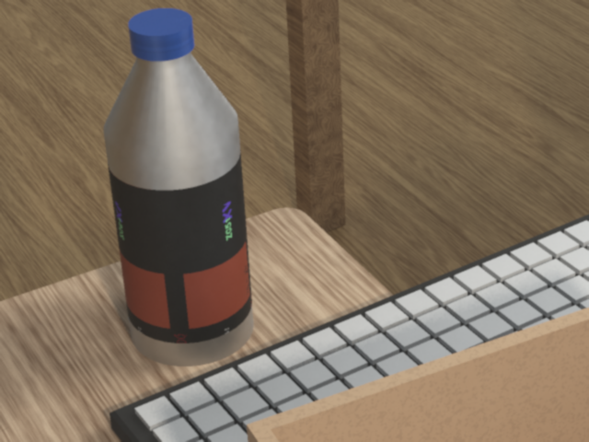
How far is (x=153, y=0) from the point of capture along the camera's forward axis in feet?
9.97

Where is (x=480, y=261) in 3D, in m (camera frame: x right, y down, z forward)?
(0.101, 0.022, 0.805)

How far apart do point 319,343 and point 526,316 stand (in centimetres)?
10.7

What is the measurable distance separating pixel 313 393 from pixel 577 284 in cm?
16.2

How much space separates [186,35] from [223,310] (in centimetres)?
14.7

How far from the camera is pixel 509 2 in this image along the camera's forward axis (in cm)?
295.3

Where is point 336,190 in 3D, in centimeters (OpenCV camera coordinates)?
(6.4, -4.7, 225.6)

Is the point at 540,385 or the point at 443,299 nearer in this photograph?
the point at 540,385

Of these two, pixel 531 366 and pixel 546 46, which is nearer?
pixel 531 366

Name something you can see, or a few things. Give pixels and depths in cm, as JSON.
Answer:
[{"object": "bottle", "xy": [179, 200], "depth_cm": 70.8}]

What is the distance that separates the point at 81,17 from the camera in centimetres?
298.4

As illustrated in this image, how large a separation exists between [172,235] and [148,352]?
3.14 inches

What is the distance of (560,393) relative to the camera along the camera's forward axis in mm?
598

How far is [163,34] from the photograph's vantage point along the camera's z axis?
0.68m

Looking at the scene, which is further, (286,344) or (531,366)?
(286,344)

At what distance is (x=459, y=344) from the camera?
740 mm

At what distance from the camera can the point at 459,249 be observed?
7.336 ft

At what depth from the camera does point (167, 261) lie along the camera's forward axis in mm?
727
